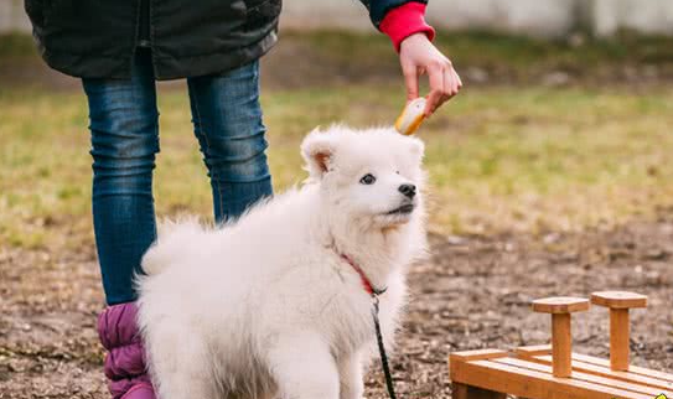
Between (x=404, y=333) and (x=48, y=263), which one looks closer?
(x=404, y=333)

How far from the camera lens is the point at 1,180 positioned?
53.2 ft

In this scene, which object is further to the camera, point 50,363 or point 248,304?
point 50,363

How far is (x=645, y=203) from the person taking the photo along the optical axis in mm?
14854

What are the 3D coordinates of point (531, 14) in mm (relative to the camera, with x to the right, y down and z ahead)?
(2487, -2369, 32001)

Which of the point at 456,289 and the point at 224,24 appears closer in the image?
the point at 224,24

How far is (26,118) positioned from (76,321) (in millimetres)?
13001

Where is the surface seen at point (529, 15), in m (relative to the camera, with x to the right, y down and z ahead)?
(2.47, -2.36, 32.03)

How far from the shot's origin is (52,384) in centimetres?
809

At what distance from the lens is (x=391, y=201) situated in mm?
6125

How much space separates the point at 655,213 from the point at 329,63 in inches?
598

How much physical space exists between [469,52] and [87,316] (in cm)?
2067

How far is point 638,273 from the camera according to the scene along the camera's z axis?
37.9ft

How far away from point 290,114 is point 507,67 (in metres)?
6.92

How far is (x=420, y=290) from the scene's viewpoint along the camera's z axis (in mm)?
11029

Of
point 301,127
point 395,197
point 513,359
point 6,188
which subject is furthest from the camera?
point 301,127

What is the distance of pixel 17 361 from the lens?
28.4 feet

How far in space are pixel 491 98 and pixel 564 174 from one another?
848 cm

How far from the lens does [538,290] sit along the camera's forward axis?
10.9m

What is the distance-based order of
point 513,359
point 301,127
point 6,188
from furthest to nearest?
point 301,127 > point 6,188 > point 513,359

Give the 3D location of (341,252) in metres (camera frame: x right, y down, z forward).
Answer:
(0.01, 0.13, 6.31)

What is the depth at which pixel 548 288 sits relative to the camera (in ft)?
36.2

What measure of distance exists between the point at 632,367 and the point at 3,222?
711cm
